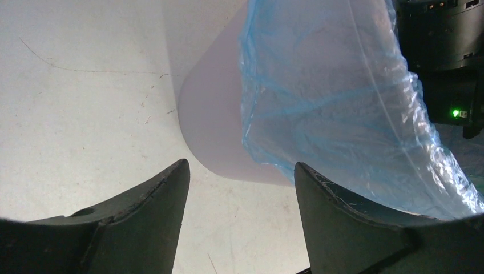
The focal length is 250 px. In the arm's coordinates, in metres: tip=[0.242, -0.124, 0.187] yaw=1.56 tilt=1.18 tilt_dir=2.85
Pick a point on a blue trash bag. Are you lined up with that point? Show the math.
Blue trash bag: pixel (375, 157)
Where the gripper would land, going straight down: (159, 178)
Offset right in the picture ~ 0.027 m
Offset up in the picture ~ 0.000 m
Picture right, in the arm's axes = (cos(yaw), sin(yaw)) = (cos(1.56), sin(1.56)) = (0.011, 1.000)
Picture up, in the arm's axes = (-sin(yaw), cos(yaw)) = (-1.000, 0.011)
Move = offset right * picture right + offset up * picture up = 0.027 * (0.011, 1.000) + 0.000 * (-1.000, 0.011) = (0.000, 0.027) m
Target = tip + move = (0.242, -0.124) + (0.000, 0.027) = (0.242, -0.097) m
Distance to move = sqrt(0.000**2 + 0.027**2) = 0.027 m
Lined up (within 0.02 m)? 0.027 >= 0.02, so no
